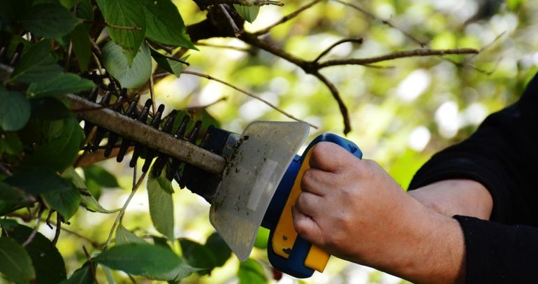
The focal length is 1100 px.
(1) depth of the blue handle at x=280, y=203
(Unit: centimetres) Reply in plain English.
Solution: Depth: 147 centimeters.
(2) Does the camera see the tree branch at x=396, y=57 at a greater distance than the metal blade bar at x=147, y=136? (Y/N)
Solution: Y
(3) Which sits closer to the camera, the surface at x=162, y=222 or the surface at x=158, y=8, in this frame? Reply in plain English.
Solution: The nearer one is the surface at x=158, y=8.
(4) What's the camera depth reading for the hedge trimmer at x=220, y=171, in centimetres? Reply in plain English.
Solution: 145 centimeters from the camera.
